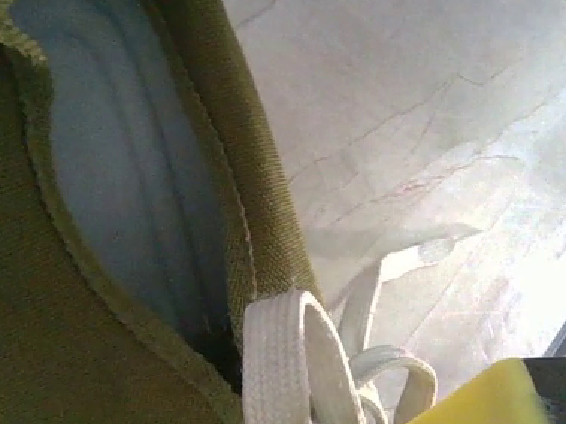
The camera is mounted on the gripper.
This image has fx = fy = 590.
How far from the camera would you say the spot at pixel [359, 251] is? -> about 22.3cm
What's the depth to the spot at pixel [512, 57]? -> about 26.0cm
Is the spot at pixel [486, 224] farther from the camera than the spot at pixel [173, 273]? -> yes
